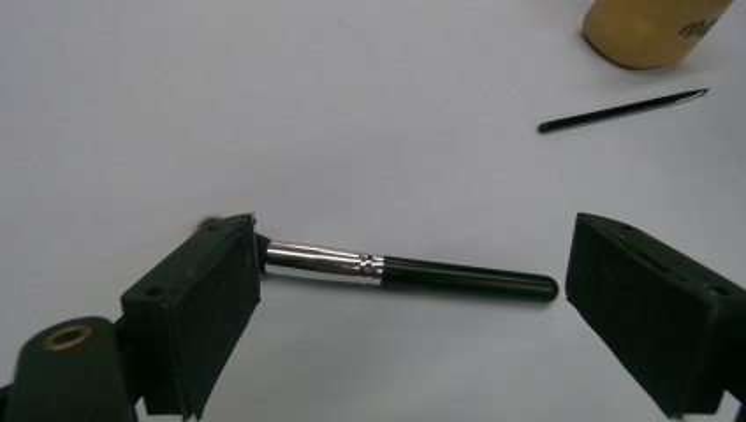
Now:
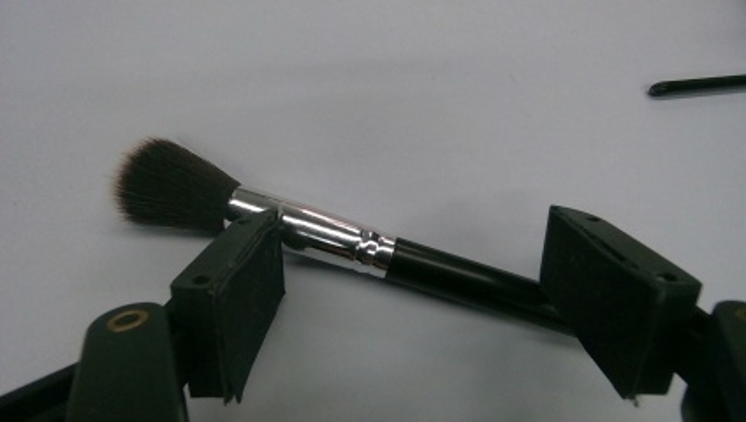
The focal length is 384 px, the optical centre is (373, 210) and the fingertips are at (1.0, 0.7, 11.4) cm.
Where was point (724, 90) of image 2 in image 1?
[587, 123]
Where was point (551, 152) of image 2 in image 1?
[486, 180]
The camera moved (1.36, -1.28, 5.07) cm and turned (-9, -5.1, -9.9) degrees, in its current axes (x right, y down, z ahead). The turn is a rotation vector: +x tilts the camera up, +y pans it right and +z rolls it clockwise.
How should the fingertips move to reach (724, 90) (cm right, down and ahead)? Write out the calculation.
In image 1: (587, 123)
Lens distortion: small
Corrected for the turn = (587, 123) rotated by (9, 5.1, 9.9) degrees = (664, 96)
Parallax in x = 664 − 724 = -60 px
Pixels from centre = 664 − 373 = 291 px
Depth = (focal length × move right − pixels from centre × move ahead) / parallax = (384 × 1.36 − 291 × 5.07) / (-60) = (522.24 − 1475.37) / (-60) = -953.13 / (-60) = 15.9 cm
Right of the camera = (x − centre x) × depth / focal length = (724 − 373) × 15.9 / 384 = 14.5 cm
Down from the camera = (y − centre y) × depth / focal length = (90 − 210) × 15.9 / 384 = -5.0 cm
From the fingertips = (right, down, depth) − fingertips = (14.5, -5.0, 15.9) − (1.0, 0.7, 11.4) = (13.5, -5.7, 4.5) cm
Between the fingers? no
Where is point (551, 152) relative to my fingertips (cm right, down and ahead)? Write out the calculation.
In image 1: (486, 180)
Lens distortion: small, but there's too little parallax to triangulate reliably
Depth ≈ 13.6 cm
Right of the camera = (x − centre x) × depth / focal length = (551 − 373) × 13.6 / 384 = 6.3 cm
Down from the camera = (y − centre y) × depth / focal length = (152 − 210) × 13.6 / 384 = -2.1 cm
From the fingertips = (right, down, depth) − fingertips = (6.3, -2.1, 13.6) − (1.0, 0.7, 11.4) = (5.3, -2.8, 2.2) cm
Between the fingers? no
